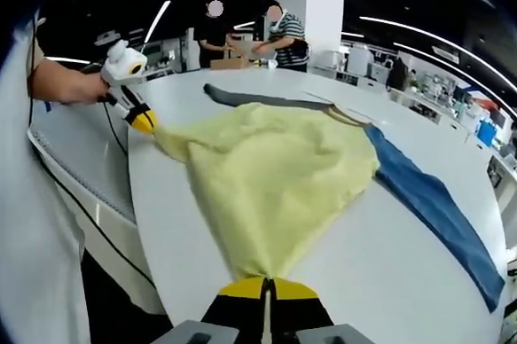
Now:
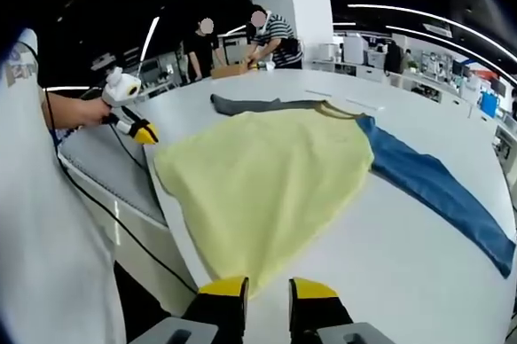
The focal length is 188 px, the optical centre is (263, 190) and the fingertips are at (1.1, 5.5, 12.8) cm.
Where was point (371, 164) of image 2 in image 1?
[375, 173]
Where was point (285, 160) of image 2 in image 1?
[290, 156]
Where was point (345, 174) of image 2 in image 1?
[349, 179]
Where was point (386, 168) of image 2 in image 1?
[392, 182]
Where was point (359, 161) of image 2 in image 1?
[364, 169]
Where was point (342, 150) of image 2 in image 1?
[348, 155]
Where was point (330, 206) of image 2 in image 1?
[331, 208]
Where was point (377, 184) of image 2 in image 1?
[379, 194]
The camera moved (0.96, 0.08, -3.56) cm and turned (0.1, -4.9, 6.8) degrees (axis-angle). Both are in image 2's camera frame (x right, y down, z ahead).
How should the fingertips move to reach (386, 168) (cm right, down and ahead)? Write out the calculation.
In image 1: (392, 182)
Lens distortion: too large to triangulate
Estimated depth ~ 22.3 cm
Right of the camera ~ 17.3 cm
Down from the camera ~ -3.1 cm
Offset = (right, down, depth) - fingertips = (17.3, -3.1, 22.3) - (1.1, 5.5, 12.8) = (16.2, -8.6, 9.5) cm
Is that point where the fingertips would close? no
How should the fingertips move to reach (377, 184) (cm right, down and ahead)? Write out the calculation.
In image 1: (379, 194)
Lens distortion: too large to triangulate
Estimated depth ~ 21.5 cm
Right of the camera ~ 15.0 cm
Down from the camera ~ -0.7 cm
Offset = (right, down, depth) - fingertips = (15.0, -0.7, 21.5) - (1.1, 5.5, 12.8) = (13.9, -6.2, 8.7) cm
Is that point where the fingertips would close? no
